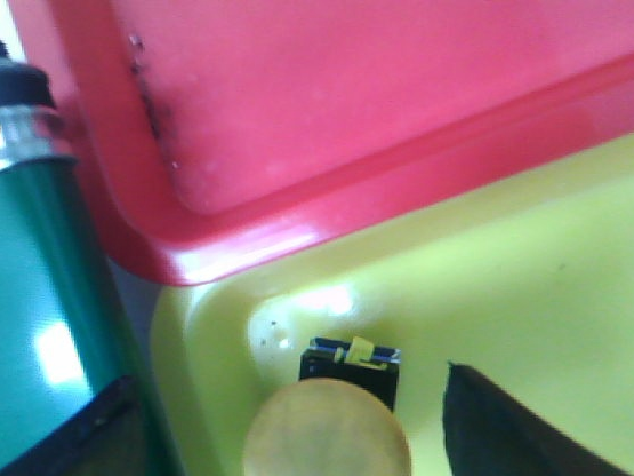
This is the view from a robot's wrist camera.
Operator: Gripper pointing at the red tray located at (266, 128) with under 2 centimetres of offset from its axis?
Robot: No.
Operator: How far forward must the end effector still travel before its fingertips draw even with the yellow tray located at (521, 279)? Round it. Spell it out.
Robot: Eight centimetres.
Operator: sideways move needed to align with the yellow tray located at (521, 279)? Round it. Spell it out.
Robot: Right seven centimetres.
Operator: Is the red tray located at (266, 128) beyond where the jaws end up after a 30 centimetres advance along their pointing direction?
Robot: No.
